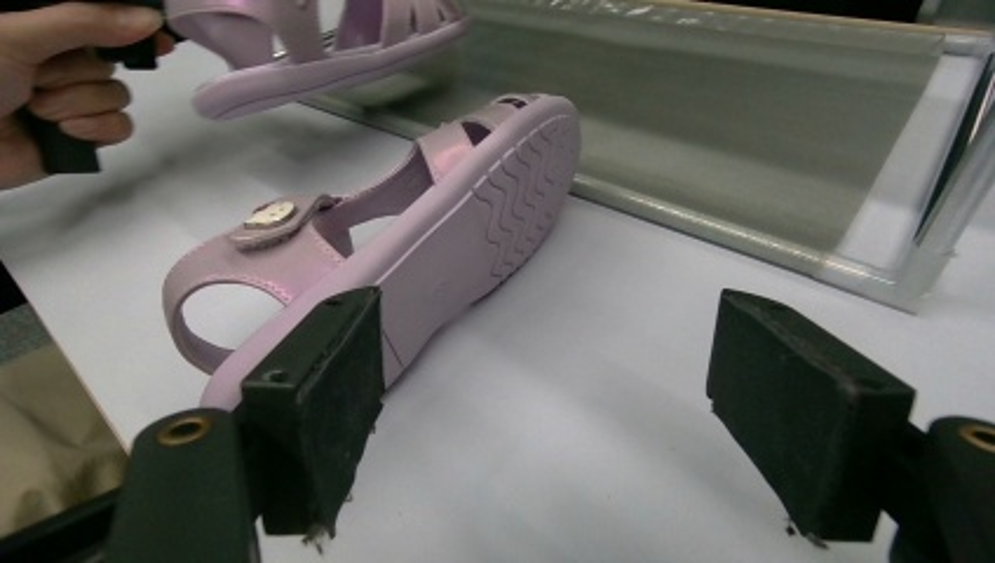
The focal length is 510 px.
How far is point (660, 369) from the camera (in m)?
0.177
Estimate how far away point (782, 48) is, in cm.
35.1
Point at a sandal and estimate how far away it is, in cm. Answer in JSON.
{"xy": [477, 186], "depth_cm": 16.3}
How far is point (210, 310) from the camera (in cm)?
22.7
